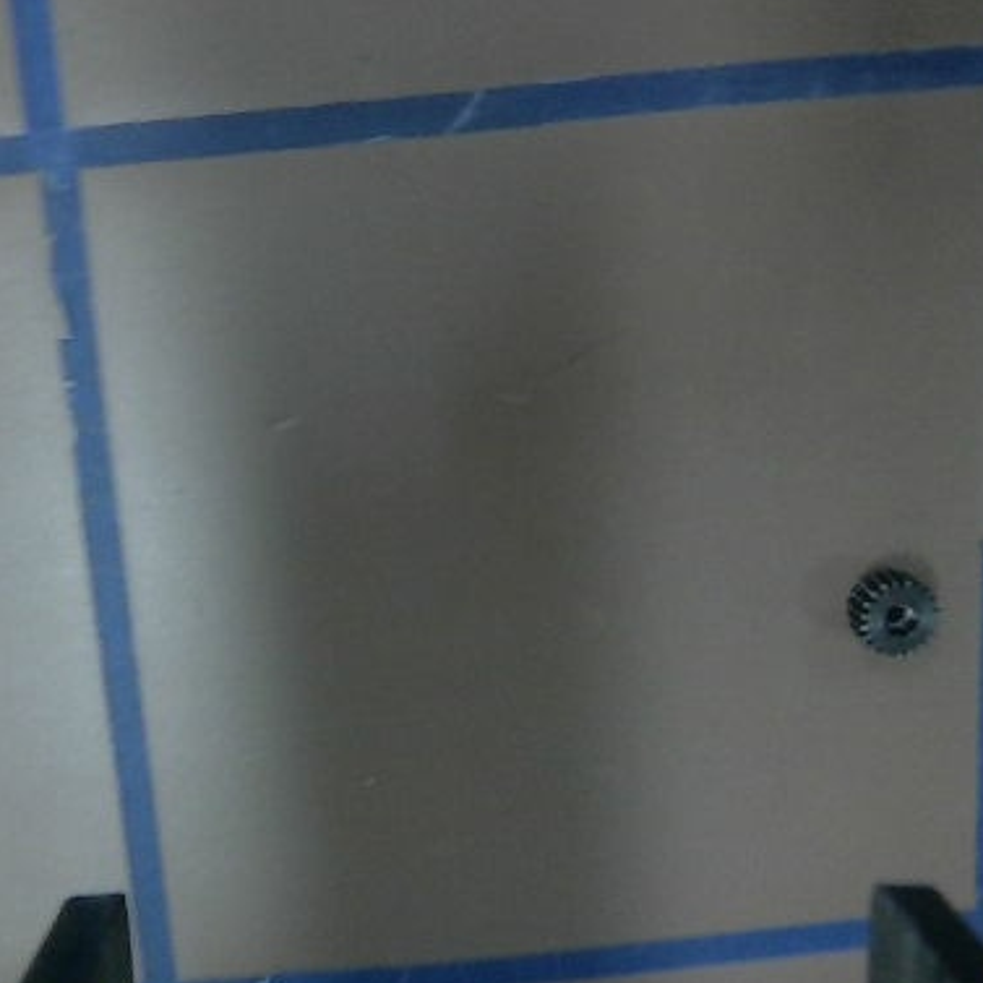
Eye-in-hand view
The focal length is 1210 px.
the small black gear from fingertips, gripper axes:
right 12.0 cm, up 0.5 cm, forward 16.8 cm
